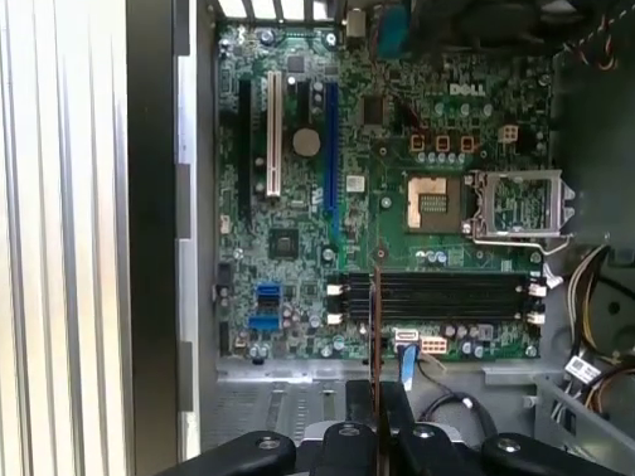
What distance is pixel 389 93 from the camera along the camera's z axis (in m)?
0.36

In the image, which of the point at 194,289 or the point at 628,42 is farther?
the point at 628,42

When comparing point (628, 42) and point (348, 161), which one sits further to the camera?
point (348, 161)

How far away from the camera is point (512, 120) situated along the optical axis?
0.36 metres

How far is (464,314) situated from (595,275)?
10.4 centimetres

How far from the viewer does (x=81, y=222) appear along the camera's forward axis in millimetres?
380

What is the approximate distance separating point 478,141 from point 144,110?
0.25 meters

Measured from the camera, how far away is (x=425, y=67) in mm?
365

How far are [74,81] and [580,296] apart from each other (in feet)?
1.35

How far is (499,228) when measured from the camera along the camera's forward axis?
367mm

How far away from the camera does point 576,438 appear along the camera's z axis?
1.048 feet

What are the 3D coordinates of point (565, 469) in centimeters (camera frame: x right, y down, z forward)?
(4.9, 4.6, 9.4)

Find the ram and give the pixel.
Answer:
(376,326)

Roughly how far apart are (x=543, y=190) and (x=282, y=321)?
21.8cm

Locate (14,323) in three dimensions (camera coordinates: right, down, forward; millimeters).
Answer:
(-231, 65, 384)

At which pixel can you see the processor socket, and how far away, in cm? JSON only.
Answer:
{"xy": [434, 203], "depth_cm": 36.8}

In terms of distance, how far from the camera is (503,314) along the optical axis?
368 mm

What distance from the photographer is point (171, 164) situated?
0.698ft

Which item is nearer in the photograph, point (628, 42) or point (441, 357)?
point (628, 42)
